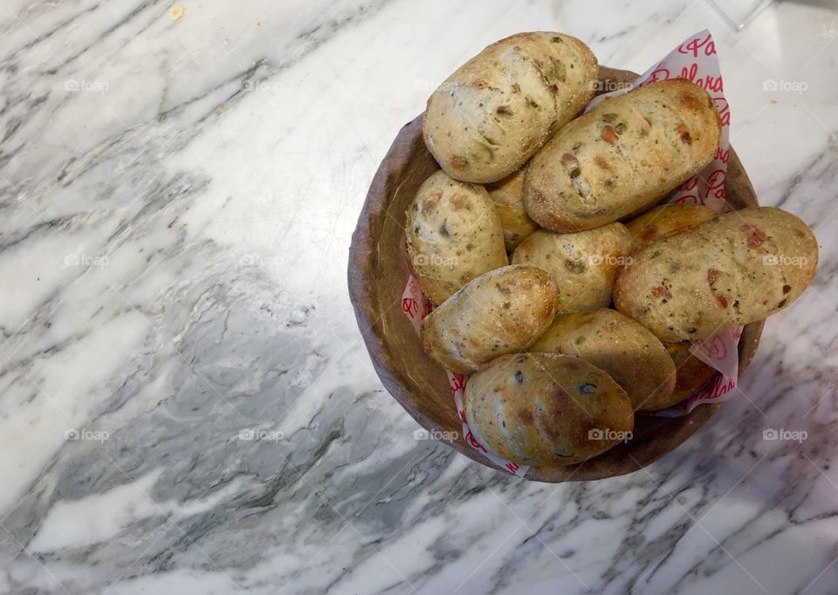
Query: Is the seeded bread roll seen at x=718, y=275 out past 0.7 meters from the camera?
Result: No.
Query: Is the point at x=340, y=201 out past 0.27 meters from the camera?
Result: Yes.
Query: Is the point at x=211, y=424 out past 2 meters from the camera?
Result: No.
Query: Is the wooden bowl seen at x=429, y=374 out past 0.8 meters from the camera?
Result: No.
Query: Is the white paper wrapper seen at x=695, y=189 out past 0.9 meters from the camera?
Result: No.
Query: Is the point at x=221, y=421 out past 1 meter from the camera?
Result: No.
